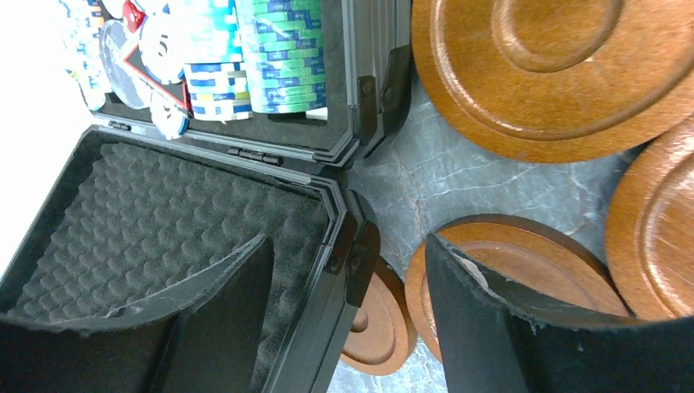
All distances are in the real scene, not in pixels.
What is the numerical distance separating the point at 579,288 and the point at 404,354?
0.392 feet

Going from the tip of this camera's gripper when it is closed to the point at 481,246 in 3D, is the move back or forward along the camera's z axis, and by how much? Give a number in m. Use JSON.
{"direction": "forward", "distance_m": 0.021}

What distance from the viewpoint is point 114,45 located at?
0.23m

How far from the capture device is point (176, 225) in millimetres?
237

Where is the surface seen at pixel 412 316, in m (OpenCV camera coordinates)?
(0.036, 0.072, 0.214)

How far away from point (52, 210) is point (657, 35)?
0.44 metres

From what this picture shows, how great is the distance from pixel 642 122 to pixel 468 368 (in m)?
0.10

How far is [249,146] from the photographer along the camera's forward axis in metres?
0.19

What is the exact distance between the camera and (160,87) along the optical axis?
211mm

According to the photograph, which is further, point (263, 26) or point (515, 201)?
point (515, 201)

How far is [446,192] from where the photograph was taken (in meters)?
0.18

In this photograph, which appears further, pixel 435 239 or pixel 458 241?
pixel 458 241

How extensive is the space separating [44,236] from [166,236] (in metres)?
0.18

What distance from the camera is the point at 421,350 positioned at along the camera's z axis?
0.23 meters

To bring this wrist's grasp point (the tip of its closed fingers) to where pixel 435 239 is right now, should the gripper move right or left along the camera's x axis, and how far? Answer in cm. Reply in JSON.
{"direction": "right", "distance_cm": 3.3}

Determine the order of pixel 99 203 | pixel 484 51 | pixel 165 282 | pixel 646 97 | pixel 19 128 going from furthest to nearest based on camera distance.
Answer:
1. pixel 19 128
2. pixel 99 203
3. pixel 165 282
4. pixel 484 51
5. pixel 646 97

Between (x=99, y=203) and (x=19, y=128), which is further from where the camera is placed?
(x=19, y=128)

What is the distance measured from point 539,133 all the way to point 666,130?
0.123 feet

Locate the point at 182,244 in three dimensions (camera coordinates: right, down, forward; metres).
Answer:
(-0.110, 0.030, 0.227)

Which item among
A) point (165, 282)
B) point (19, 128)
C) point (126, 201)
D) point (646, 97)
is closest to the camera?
point (646, 97)

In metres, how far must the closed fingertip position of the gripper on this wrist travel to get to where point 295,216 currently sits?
0.04

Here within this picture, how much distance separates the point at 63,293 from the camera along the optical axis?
280 mm

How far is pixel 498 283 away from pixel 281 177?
11.1 cm

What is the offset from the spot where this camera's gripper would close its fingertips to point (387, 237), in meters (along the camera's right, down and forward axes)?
(0.024, 0.006, 0.071)

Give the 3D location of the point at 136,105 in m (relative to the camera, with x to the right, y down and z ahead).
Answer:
(-0.153, -0.066, 0.249)

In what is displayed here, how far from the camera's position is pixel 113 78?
24.6 cm

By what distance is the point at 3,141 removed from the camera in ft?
1.48
